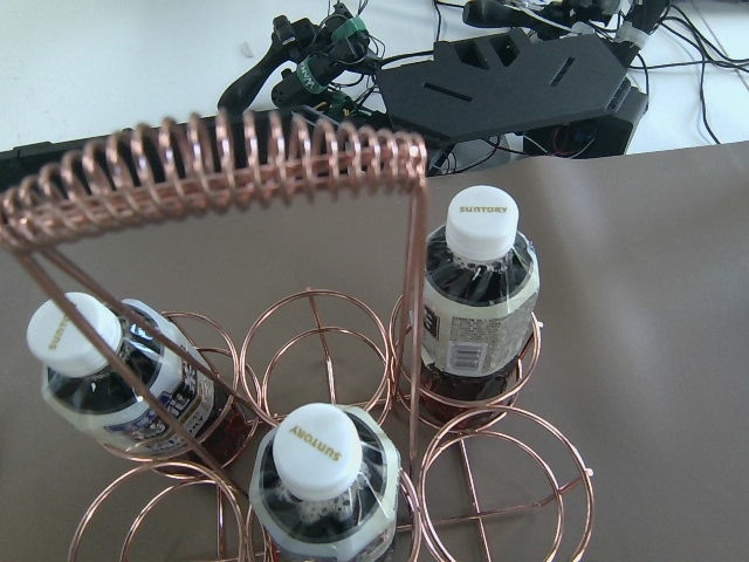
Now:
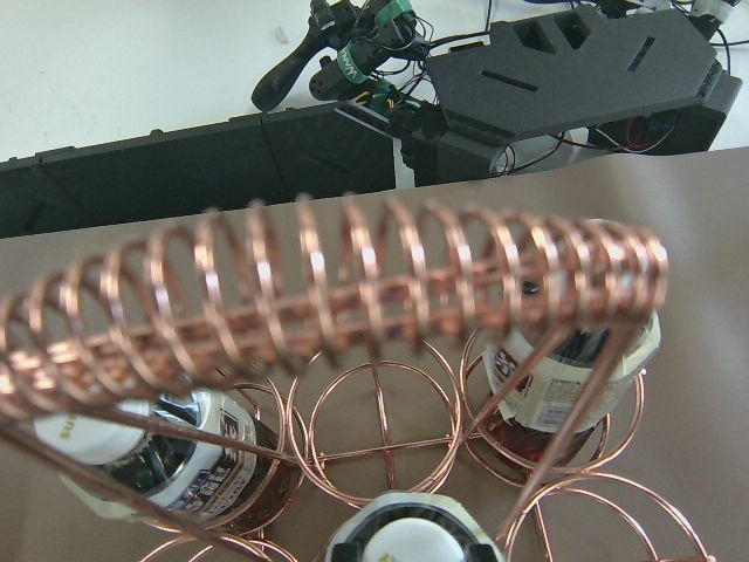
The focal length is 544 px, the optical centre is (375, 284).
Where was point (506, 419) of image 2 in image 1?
[426, 365]
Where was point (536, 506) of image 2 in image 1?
[461, 453]
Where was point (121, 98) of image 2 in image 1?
[93, 105]
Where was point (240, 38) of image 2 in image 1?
[208, 53]
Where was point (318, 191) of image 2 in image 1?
hidden
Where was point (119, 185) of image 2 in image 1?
hidden
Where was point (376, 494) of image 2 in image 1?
hidden
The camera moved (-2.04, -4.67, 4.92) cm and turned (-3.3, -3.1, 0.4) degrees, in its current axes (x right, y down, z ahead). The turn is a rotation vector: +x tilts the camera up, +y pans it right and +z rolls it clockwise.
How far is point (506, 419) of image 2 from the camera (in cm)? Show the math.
Same point in image 1: (426, 365)
Lens distortion: small
With the camera's turn undone = (426, 365) rotated by (3.3, 3.1, -0.4) degrees = (456, 333)
Disparity in y = 333 − 419 = -86 px
Pixels from centre = 333 − 284 = 49 px
Depth = (focal length × move down − pixels from centre × move ahead) / disparity = (544 × (-4.67) − 49 × 4.92) / (-86) = (-2540.48 − 241.08) / (-86) = -2781.56 / (-86) = 32.3 cm
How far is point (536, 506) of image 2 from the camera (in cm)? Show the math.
Same point in image 1: (461, 453)
Lens distortion: small
With the camera's turn undone = (461, 453) rotated by (3.3, 3.1, -0.4) degrees = (491, 420)
Disparity in y = 420 − 506 = -86 px
Pixels from centre = 420 − 284 = 136 px
Depth = (focal length × move down − pixels from centre × move ahead) / disparity = (544 × (-4.67) − 136 × 4.92) / (-86) = (-2540.48 − 669.12) / (-86) = -3209.6 / (-86) = 37.3 cm
